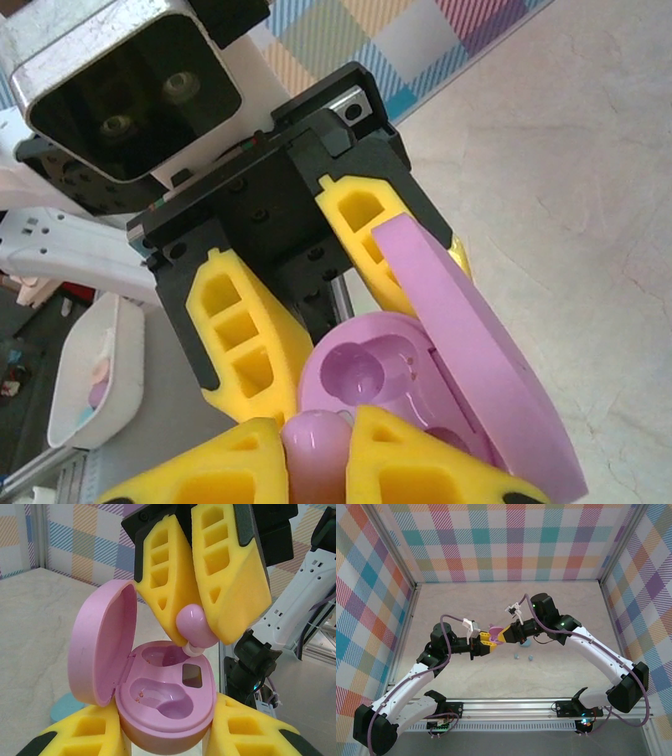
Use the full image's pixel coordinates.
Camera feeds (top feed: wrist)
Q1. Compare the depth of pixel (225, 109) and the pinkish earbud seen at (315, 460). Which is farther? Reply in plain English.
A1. The farther one is pixel (225, 109).

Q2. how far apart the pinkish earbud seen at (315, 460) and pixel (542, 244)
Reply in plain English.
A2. I'd say 39.1 cm.

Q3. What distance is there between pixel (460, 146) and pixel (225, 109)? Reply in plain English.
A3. About 45.9 cm apart.

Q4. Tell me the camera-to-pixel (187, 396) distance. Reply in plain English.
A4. The camera is 63.9 cm from pixel (187, 396).

